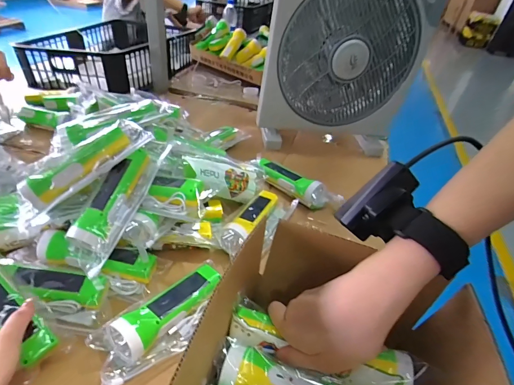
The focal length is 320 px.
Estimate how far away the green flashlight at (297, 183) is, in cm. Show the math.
Endpoints: (257, 165), (328, 201)
Physical span ≈ 16.8 cm
Span in the image = √((328 - 257)² + (201 - 165)²) = 80 px
Distance from the camera = focal length × physical span / span in the image = 320 × 16.8 / 80 = 67.2 cm
